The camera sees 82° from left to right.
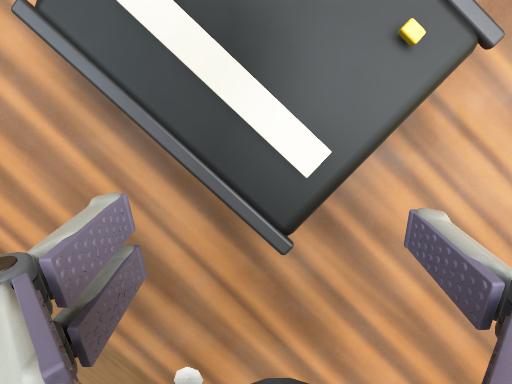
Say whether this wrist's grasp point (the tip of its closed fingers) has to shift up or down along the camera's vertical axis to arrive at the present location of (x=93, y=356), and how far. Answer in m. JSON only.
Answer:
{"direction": "down", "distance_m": 0.037}

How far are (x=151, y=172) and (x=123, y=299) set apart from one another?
0.269 feet

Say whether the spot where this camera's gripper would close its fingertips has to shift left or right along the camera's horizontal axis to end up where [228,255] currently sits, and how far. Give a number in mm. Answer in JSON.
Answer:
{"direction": "left", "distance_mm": 24}

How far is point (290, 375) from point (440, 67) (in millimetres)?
197

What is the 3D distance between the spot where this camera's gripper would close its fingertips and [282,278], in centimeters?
6.7

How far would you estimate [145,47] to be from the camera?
0.12 meters

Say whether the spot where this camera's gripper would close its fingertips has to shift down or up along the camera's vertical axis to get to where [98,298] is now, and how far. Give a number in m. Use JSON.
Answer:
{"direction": "down", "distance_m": 0.020}

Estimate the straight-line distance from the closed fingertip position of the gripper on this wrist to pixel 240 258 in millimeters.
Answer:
61

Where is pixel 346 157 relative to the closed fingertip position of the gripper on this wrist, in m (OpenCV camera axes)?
(0.032, -0.033, -0.009)

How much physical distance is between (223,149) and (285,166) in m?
0.03

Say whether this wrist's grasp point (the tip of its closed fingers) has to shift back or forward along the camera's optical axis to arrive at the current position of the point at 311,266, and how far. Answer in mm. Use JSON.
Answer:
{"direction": "forward", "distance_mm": 52}

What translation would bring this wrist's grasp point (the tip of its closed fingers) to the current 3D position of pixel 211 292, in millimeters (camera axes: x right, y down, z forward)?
(-35, 47, 58)

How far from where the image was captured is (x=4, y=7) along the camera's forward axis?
0.550 feet

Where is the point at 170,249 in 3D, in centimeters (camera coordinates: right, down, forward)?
(-5.5, 3.7, 18.6)

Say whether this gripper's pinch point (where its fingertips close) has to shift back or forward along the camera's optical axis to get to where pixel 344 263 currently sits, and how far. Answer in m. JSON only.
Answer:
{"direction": "forward", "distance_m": 0.051}

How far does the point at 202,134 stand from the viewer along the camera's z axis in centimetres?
12.4

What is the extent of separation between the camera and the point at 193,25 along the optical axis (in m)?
0.12

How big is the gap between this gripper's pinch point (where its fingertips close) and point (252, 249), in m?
0.06

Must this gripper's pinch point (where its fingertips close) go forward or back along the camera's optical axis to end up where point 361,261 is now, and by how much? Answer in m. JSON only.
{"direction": "forward", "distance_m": 0.050}

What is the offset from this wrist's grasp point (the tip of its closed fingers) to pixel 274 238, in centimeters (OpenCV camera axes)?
(0.2, 0.3, -0.2)
